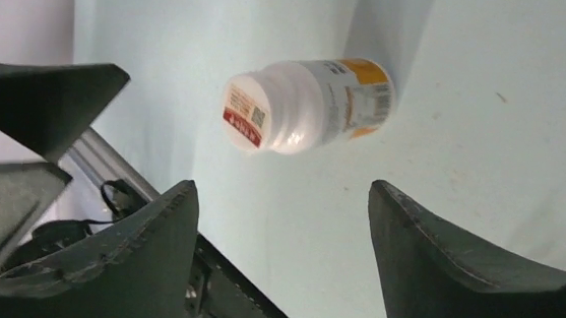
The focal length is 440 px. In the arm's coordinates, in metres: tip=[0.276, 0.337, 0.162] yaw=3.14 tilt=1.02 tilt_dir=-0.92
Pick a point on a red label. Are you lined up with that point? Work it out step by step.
Red label: pixel (247, 129)
Where the gripper would land if lowered vertically: (460, 144)
Gap right in the image ≈ -0.062 m
Gap up in the image ≈ 0.013 m
Image right, in the arm's axes = (cos(yaw), sin(yaw)) = (cos(3.14), sin(3.14)) = (-1.000, 0.002)
Image up, in the arm's axes = (-sin(yaw), cos(yaw)) = (-0.002, -1.000)
Move = gap right × image right + gap up × image up = -0.062 × (-1.000, 0.002) + 0.013 × (-0.002, -1.000) = (0.062, -0.013) m
New position = tip + move = (0.276, 0.337) + (0.062, -0.013) = (0.338, 0.324) m
Length of the move = √(0.062² + (-0.013)²) = 0.063 m
Lined up (within 0.02 m)? 0.063 ≥ 0.02, so no
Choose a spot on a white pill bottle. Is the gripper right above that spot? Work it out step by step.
White pill bottle: pixel (301, 104)
Where the gripper would land if lowered vertically: (460, 144)
Gap right in the image ≈ -0.044 m
Gap up in the image ≈ 0.025 m
Image right, in the arm's axes = (cos(yaw), sin(yaw)) = (cos(3.14), sin(3.14)) = (-1.000, 0.002)
Image up, in the arm's axes = (-sin(yaw), cos(yaw)) = (-0.002, -1.000)
Move = gap right × image right + gap up × image up = -0.044 × (-1.000, 0.002) + 0.025 × (-0.002, -1.000) = (0.044, -0.025) m
New position = tip + move = (0.276, 0.337) + (0.044, -0.025) = (0.320, 0.312) m
Length of the move = √(0.044² + (-0.025)²) = 0.051 m
Lined up (within 0.02 m)? 0.051 ≥ 0.02, so no
